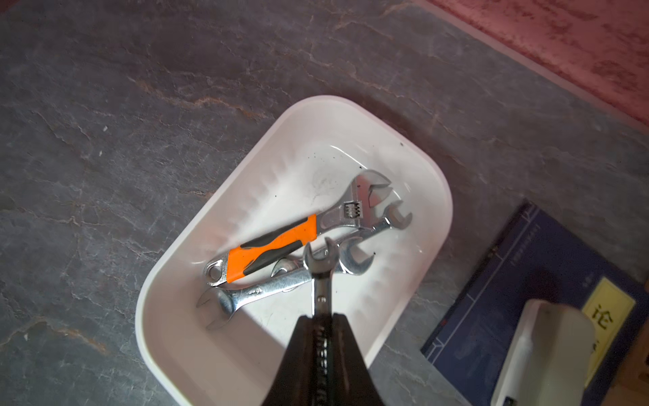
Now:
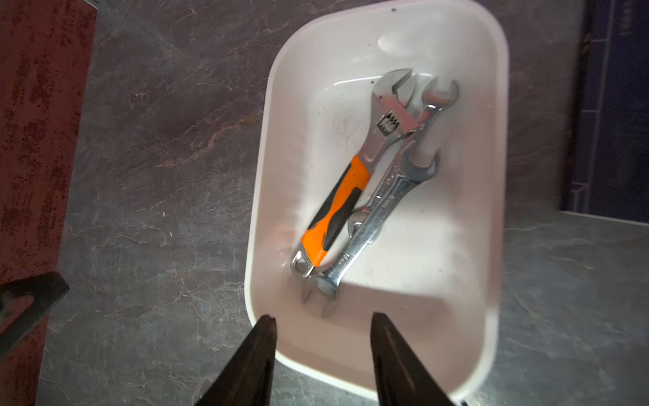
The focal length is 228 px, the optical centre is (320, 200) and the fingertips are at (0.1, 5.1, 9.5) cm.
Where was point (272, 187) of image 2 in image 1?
[232, 192]
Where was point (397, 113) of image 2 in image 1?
[362, 207]
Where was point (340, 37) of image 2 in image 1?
[357, 125]
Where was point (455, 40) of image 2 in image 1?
[426, 193]
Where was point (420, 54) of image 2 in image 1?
[401, 178]
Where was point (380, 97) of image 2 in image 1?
[358, 186]
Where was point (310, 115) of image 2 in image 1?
[301, 154]
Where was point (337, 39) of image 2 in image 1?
[354, 124]
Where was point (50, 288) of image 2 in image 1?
out of view
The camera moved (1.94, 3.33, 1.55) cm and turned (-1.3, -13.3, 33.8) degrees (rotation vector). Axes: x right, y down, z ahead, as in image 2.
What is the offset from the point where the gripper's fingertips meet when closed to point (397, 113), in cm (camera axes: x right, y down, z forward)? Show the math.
Same point in image 1: (362, 207)
Lens distortion: small, but non-square pixels can throw off triangulation
Estimated depth ≈ 20.3 cm
Right of the camera ≈ 6.9 cm
Down from the camera ≈ -7.3 cm
Offset = (right, down, depth) − fingertips = (6.9, -7.3, 20.3) − (0.1, 5.1, 9.5) = (6.8, -12.4, 10.8) cm
Between the fingers? no
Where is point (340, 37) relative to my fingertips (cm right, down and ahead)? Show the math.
Same point in image 1: (357, 125)
Lens distortion: small, but non-square pixels can throw off triangulation
Estimated depth ≈ 19.2 cm
Right of the camera ≈ 1.7 cm
Down from the camera ≈ -12.8 cm
Offset = (right, down, depth) − fingertips = (1.7, -12.8, 19.2) − (0.1, 5.1, 9.5) = (1.6, -17.9, 9.7) cm
Between the fingers? no
